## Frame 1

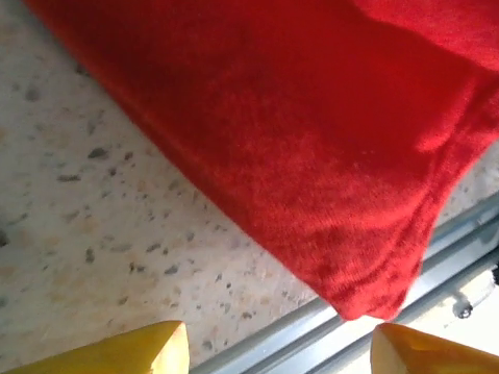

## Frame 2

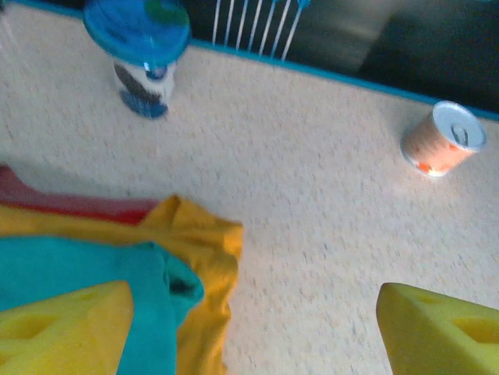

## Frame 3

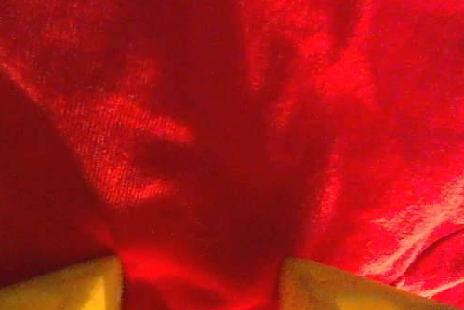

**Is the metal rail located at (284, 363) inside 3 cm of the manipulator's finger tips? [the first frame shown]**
no

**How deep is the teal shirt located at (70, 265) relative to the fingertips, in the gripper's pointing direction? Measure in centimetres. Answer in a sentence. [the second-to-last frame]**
The remaining forward travel before the fingers are even with the teal shirt located at (70, 265) is 6.4 cm.

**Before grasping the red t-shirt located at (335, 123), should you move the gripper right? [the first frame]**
yes

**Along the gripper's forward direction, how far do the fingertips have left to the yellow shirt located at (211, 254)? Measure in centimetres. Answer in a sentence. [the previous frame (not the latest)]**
The forward distance from the fingertips along the gripper's pointing direction to the yellow shirt located at (211, 254) is 10.6 cm.

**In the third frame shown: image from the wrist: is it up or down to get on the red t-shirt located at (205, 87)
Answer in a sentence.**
To face the red t-shirt located at (205, 87) head-on, the arm should shift in its camera frame up.

